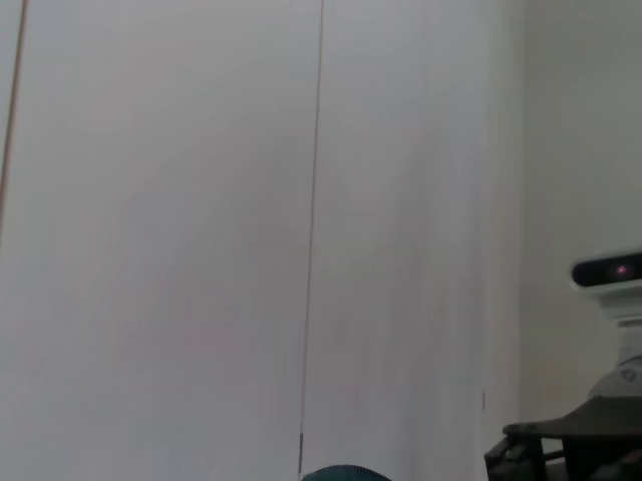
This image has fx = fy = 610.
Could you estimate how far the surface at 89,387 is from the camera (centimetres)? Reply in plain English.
Approximately 45.0 centimeters.
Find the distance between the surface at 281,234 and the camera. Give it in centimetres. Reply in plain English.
It's 66.4 centimeters away.
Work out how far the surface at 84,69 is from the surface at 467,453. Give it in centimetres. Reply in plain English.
It's about 107.4 centimeters.
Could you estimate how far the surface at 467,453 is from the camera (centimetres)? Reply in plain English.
Looks like 124.0 centimeters.
